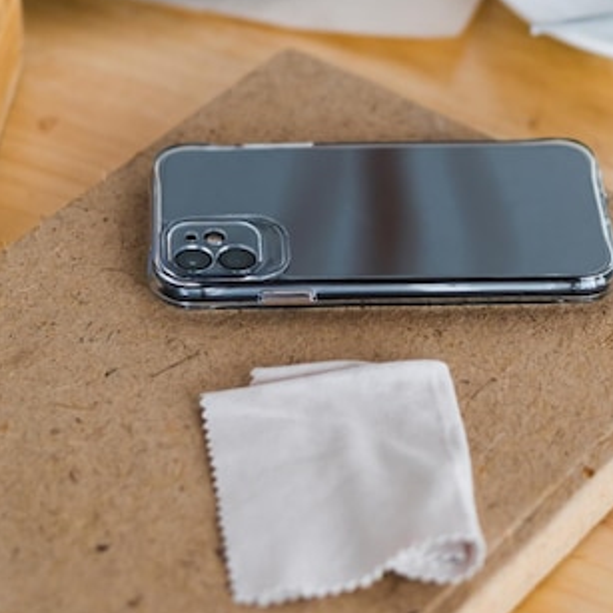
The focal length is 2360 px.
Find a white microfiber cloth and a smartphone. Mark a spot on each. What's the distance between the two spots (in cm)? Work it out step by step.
White microfiber cloth: pixel (342, 478), depth: about 71.1 cm
Smartphone: pixel (380, 222), depth: about 77.9 cm
Offset across the image: about 7.8 cm
Depth offset = 77.9 - 71.1 = 6.8 cm
Straight-line distance = sqrt(offset across the image^2 + depth offset^2) = sqrt(7.8^2 + 6.8^2) = 10.3 cm
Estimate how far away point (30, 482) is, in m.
0.717
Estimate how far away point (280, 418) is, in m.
0.728
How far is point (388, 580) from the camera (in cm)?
69.0
